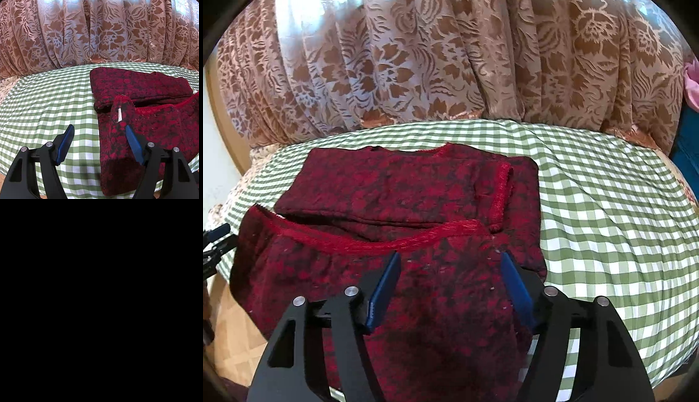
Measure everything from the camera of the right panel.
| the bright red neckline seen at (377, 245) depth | 6 in |
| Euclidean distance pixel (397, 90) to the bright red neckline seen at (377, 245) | 17 in |
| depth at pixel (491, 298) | 4 in |
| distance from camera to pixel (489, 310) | 4 in |
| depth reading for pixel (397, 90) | 17 in |
